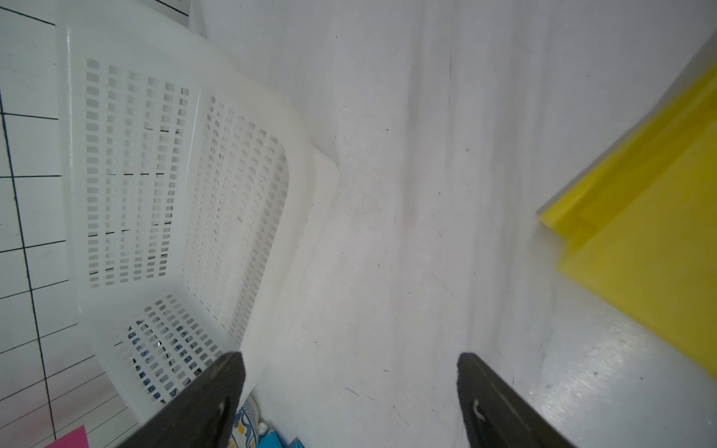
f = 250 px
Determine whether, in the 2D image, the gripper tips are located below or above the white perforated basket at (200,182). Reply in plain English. In the 2D image, the gripper tips are below the white perforated basket at (200,182).
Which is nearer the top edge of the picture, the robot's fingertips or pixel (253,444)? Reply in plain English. The robot's fingertips are nearer the top of the picture than pixel (253,444).
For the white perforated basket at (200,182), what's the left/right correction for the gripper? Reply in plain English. The left-right offset of the white perforated basket at (200,182) with respect to the end effector is 0.197 metres to the left.
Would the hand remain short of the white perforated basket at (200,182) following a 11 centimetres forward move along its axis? Yes.
